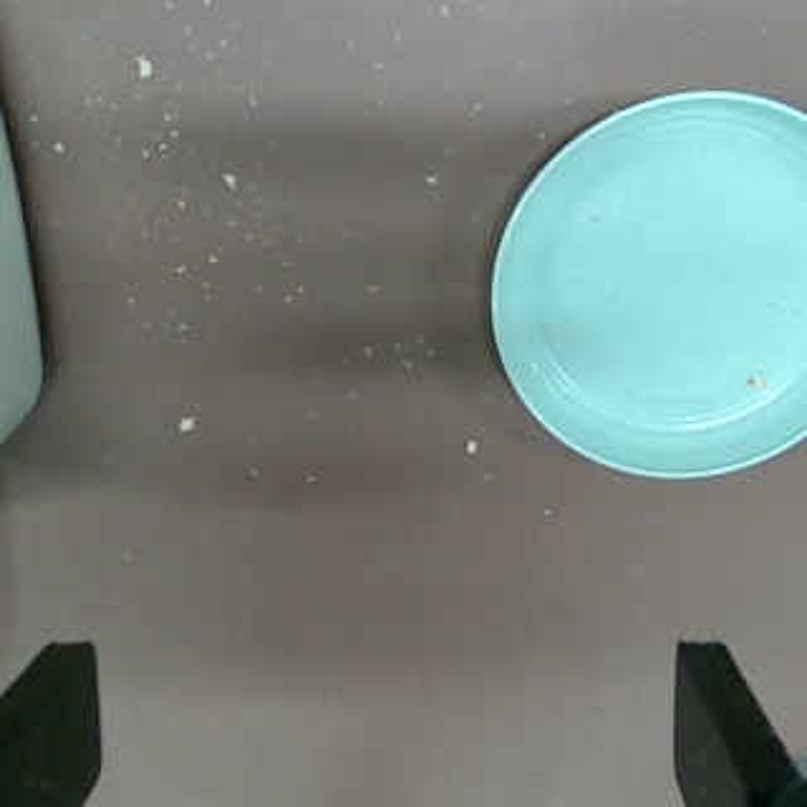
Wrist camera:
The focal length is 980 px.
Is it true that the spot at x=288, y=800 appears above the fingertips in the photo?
No.

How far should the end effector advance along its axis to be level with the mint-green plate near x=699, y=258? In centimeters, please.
Approx. 33.2 centimeters.

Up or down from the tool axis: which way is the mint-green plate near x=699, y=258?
Up.

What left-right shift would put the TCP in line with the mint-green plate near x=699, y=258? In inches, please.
Right by 5.3 inches.

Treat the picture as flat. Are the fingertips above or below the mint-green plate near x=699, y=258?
Below.

